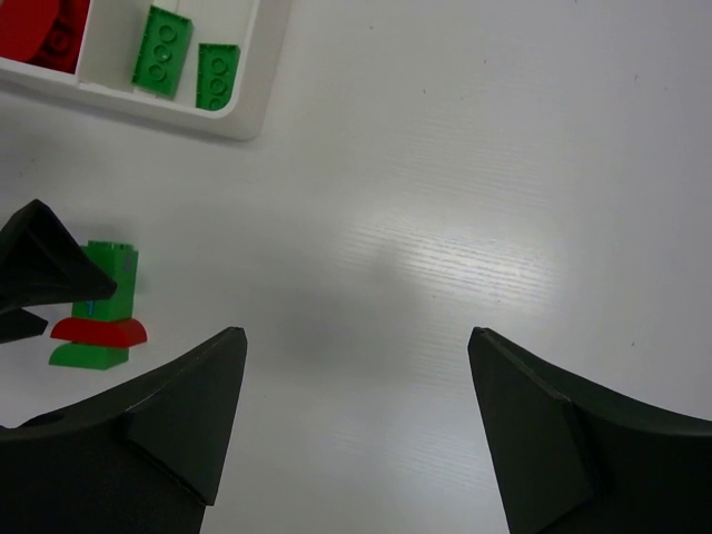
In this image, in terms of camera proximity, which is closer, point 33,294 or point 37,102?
point 33,294

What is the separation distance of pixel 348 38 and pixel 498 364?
324 millimetres

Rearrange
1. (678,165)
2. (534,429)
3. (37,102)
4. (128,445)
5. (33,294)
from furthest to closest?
(37,102), (678,165), (33,294), (534,429), (128,445)

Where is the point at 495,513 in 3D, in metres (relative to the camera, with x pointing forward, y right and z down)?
(0.361, 0.109, 0.201)

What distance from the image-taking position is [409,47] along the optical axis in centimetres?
35.2

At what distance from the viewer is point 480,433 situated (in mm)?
359

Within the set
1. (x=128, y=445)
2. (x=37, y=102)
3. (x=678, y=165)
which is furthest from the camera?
(x=37, y=102)

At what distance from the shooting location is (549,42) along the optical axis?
0.347m

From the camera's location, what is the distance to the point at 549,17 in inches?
13.64

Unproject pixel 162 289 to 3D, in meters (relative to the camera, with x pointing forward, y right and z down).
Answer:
(0.369, -0.170, 0.015)

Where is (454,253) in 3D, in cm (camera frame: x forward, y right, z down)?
(35.6, 7.3, -1.6)

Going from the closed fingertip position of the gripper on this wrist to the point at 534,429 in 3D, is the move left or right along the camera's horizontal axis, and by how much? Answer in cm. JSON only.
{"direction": "right", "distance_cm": 4.0}

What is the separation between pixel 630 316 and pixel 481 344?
28.1cm

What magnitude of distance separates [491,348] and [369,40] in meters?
0.313

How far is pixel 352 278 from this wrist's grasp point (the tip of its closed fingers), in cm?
21.2

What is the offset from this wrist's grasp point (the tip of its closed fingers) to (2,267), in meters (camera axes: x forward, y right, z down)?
(0.091, -0.197, -0.024)

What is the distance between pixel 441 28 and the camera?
35.1 centimetres

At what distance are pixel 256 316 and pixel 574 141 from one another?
29.5 centimetres

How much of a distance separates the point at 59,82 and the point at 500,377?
0.322 m

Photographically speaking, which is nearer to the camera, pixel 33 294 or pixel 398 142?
pixel 33 294

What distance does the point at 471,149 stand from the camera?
1.156ft

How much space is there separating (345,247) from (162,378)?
0.884ft

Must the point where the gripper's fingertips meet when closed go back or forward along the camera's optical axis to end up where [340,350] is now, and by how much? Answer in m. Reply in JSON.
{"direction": "forward", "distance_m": 0.214}

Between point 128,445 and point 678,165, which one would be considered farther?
point 678,165

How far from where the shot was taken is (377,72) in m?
0.354

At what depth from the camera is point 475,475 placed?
0.361 metres

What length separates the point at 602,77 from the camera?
0.346 meters
